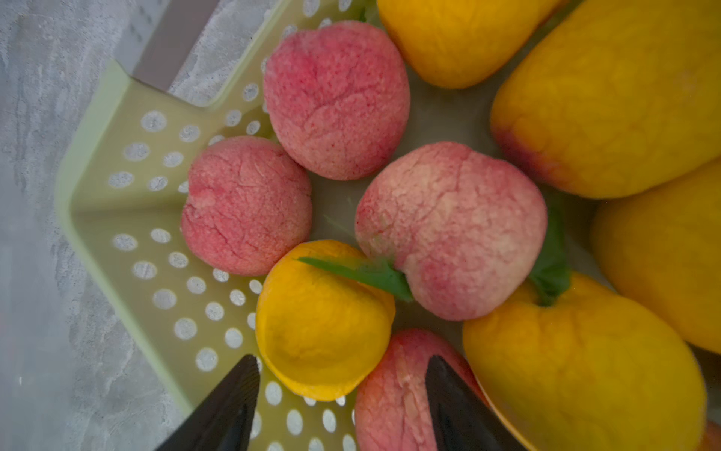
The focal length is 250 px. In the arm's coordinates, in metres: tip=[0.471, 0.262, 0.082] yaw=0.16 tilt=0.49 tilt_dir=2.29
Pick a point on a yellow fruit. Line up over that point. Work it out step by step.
Yellow fruit: at (324, 320)
Spot straight below the gripper: (349, 363)
Error right in the picture ≈ -0.010 m
Error up in the picture ≈ 0.016 m
Picture right, in the arm's axes = (cos(yaw), sin(yaw)) = (cos(0.16), sin(0.16)) = (0.987, 0.159)
Picture up, in the arm's axes = (-sin(yaw), cos(yaw)) = (-0.159, 0.987)
Move = error right × picture right + error up × picture up = -0.010 × (0.987, 0.159) + 0.016 × (-0.159, 0.987) = (-0.012, 0.014) m
Goal = tip + move = (0.471, 0.262) + (-0.012, 0.014) = (0.459, 0.276) m
Distance to move = √((-0.012)² + 0.014²) = 0.018 m
Already lined up (within 0.02 m)? 0.018 < 0.02, so yes
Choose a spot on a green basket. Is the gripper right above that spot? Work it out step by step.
Green basket: at (128, 203)
Spot straight below the gripper: (349, 363)
Error right in the picture ≈ -0.101 m
Error up in the picture ≈ 0.058 m
Picture right, in the arm's axes = (cos(yaw), sin(yaw)) = (cos(0.16), sin(0.16)) = (0.987, 0.159)
Picture up, in the arm's axes = (-sin(yaw), cos(yaw)) = (-0.159, 0.987)
Move = error right × picture right + error up × picture up = -0.101 × (0.987, 0.159) + 0.058 × (-0.159, 0.987) = (-0.109, 0.041) m
Goal = tip + move = (0.471, 0.262) + (-0.109, 0.041) = (0.362, 0.303) m
Distance to move = √((-0.109)² + 0.041²) = 0.116 m
Lined up (within 0.02 m)? 0.116 ≥ 0.02, so no
